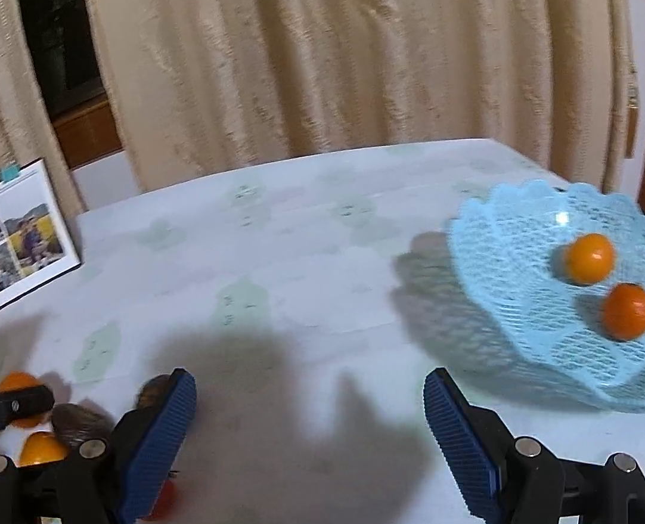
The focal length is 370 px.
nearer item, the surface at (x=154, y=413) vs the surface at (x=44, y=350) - The surface at (x=154, y=413).
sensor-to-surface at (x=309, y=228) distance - 34.9 centimeters.
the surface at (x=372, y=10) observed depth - 52.7 centimeters.
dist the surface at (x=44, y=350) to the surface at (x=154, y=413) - 26.7 centimeters.
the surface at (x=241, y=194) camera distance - 43.8 centimeters.
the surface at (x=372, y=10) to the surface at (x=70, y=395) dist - 68.1 centimeters.
